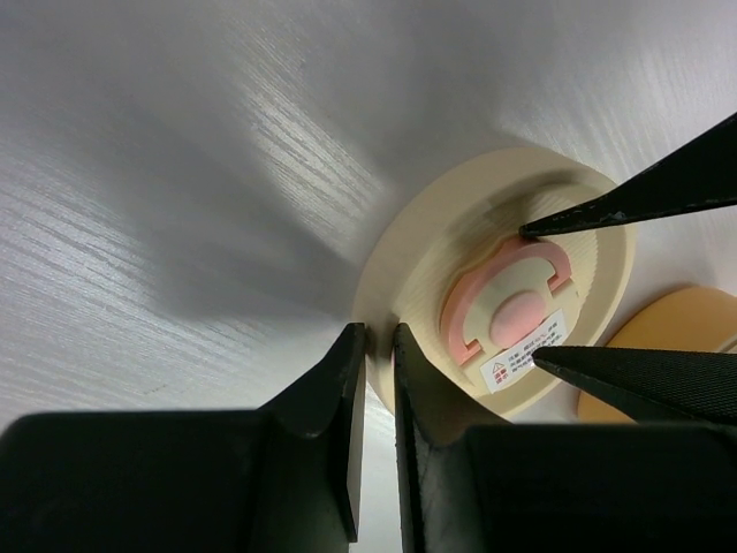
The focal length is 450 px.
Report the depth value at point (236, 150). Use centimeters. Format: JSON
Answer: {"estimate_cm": 11.2}
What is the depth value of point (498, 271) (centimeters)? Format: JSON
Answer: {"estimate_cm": 14.9}
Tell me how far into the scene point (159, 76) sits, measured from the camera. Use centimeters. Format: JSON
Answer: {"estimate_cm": 9.7}
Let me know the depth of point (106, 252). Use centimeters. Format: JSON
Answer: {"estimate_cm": 11.1}
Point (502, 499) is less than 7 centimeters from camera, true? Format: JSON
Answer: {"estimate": true}
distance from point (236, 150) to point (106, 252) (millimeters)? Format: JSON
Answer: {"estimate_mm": 41}
